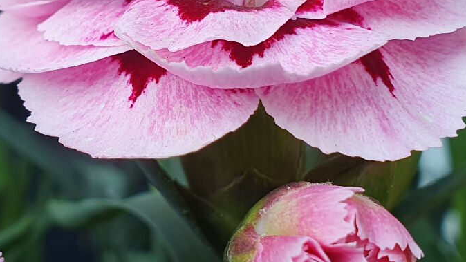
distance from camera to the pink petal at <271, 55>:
2.4 inches.
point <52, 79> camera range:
2.6 inches.
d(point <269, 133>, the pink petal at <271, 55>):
0.3 inches.
